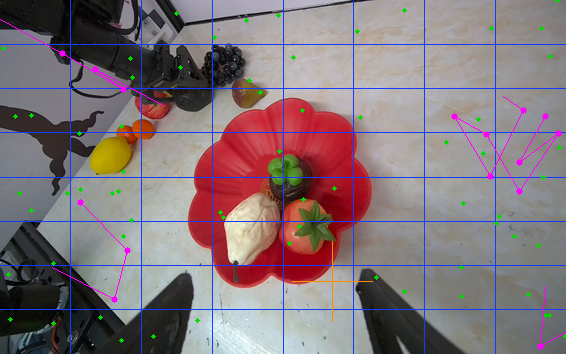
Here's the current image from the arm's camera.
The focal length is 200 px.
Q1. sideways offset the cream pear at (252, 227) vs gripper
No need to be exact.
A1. left: 3 cm

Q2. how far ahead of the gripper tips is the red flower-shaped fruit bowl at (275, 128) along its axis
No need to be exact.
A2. 27 cm

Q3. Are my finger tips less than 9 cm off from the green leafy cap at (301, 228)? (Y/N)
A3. N

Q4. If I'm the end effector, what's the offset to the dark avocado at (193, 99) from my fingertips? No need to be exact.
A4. left: 19 cm, up: 2 cm and forward: 40 cm

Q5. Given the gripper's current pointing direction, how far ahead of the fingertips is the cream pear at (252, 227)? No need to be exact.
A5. 12 cm

